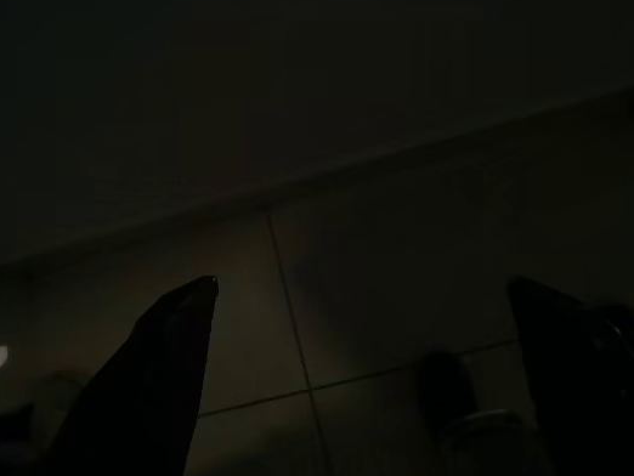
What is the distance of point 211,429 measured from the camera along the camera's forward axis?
64.6 centimetres

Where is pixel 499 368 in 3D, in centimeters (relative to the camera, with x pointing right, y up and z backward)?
(23.3, -16.6, -61.1)

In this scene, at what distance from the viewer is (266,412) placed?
0.64 metres

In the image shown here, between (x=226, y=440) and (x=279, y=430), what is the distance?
7.3 cm

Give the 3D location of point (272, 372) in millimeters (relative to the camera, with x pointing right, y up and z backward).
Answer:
(-59, -180, -654)

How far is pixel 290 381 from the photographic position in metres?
0.65

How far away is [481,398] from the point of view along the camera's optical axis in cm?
60.7

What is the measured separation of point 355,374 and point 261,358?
128mm

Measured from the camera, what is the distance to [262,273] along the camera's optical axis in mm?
670

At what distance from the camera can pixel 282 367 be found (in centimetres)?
65.4

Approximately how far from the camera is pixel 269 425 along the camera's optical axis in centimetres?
64.0

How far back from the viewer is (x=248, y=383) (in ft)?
2.15

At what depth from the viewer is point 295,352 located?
25.69 inches

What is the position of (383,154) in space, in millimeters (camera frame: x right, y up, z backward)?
(86, 108, -629)
